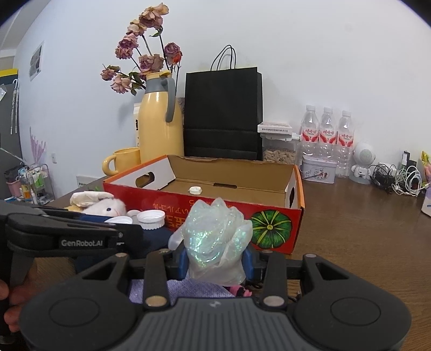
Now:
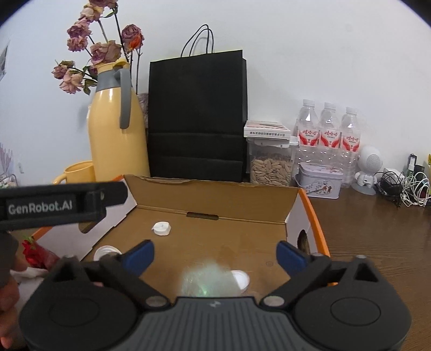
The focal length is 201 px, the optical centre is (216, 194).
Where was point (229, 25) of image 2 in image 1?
[248, 44]
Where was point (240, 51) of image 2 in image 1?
[255, 68]
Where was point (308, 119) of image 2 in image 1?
[310, 121]
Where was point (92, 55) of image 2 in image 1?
[140, 64]
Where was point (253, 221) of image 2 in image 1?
[262, 190]
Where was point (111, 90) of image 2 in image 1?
[157, 93]
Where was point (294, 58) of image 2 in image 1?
[299, 72]
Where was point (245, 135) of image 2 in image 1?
[258, 131]
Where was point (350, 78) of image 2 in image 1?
[346, 87]
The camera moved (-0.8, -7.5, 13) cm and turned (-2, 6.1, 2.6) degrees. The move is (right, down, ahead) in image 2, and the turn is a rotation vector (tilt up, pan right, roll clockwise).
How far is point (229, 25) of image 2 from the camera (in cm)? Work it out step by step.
Same point in image 1: (248, 44)
Lens distortion: too large to triangulate
Estimated depth ≈ 41.4 cm
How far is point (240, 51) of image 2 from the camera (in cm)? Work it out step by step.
Same point in image 1: (255, 68)
Lens distortion: too large to triangulate
Estimated depth ≈ 34.9 cm
